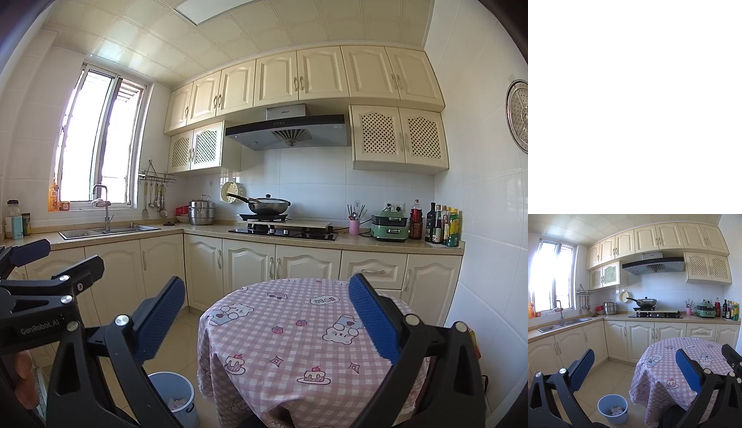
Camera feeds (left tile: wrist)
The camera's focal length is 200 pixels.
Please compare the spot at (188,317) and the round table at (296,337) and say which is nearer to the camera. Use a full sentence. The spot at (188,317) and the round table at (296,337) differ in depth, and the closer of them is the round table at (296,337).
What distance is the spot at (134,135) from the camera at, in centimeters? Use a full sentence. Relative to the camera, the spot at (134,135) sits at a depth of 166.8 centimeters.
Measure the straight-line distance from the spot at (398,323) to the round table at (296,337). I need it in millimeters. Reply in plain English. Straight-line distance, the spot at (398,323) to the round table at (296,337): 387 millimeters.
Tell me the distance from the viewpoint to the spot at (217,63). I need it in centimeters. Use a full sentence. The camera sees the spot at (217,63) at a depth of 149.1 centimeters.
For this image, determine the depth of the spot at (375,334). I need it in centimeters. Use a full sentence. Relative to the camera, the spot at (375,334) sits at a depth of 7.9 centimeters.
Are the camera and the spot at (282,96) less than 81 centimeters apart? Nope.
